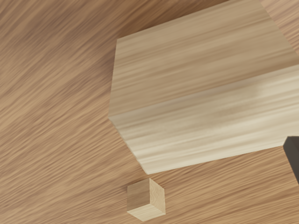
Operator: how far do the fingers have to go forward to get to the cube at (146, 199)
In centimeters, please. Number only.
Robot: 7.2
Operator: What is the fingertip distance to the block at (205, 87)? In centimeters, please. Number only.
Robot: 4.1
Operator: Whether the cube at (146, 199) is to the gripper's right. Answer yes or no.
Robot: Yes.
